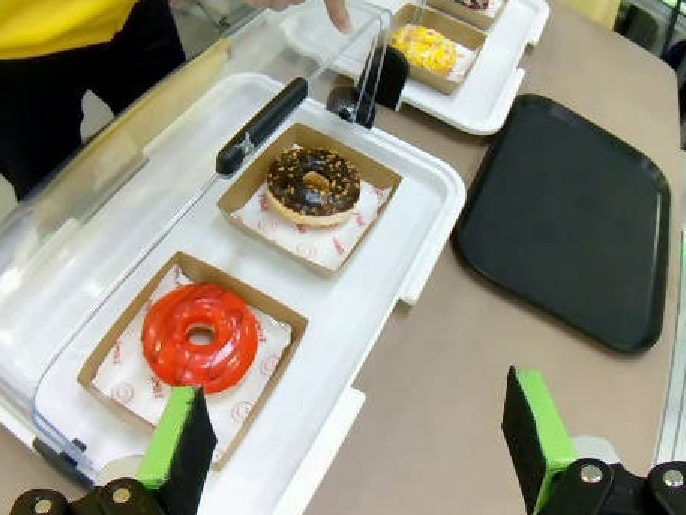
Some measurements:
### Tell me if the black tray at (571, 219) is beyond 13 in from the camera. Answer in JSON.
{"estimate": true}

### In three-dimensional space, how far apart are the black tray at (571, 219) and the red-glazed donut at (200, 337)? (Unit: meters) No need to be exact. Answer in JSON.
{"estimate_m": 0.44}

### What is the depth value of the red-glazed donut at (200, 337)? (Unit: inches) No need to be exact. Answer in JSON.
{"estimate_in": 17}

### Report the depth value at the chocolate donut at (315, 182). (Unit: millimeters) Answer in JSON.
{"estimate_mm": 523}

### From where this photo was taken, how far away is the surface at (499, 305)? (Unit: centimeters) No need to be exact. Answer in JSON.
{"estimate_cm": 52}

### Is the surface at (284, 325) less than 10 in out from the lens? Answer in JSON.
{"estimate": false}

